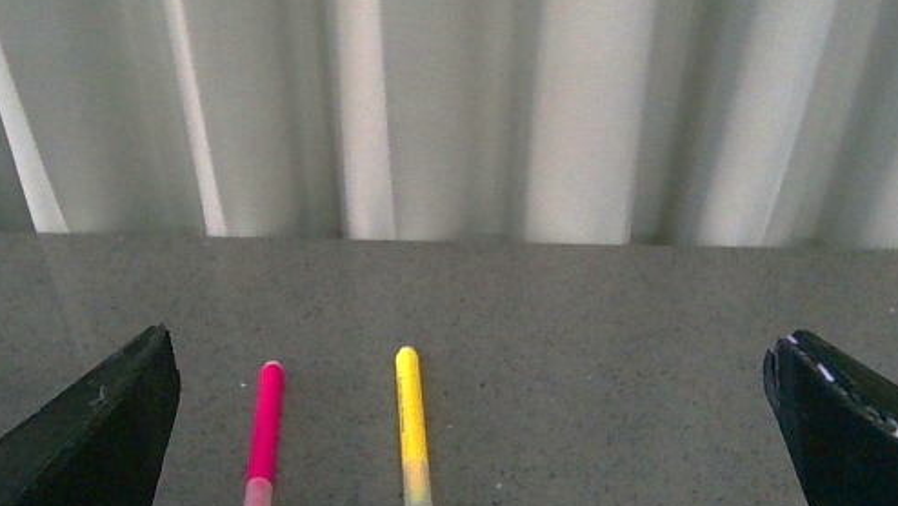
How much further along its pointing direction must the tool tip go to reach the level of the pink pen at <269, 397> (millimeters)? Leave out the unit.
264
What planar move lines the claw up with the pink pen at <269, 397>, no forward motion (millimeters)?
96 left and 284 down
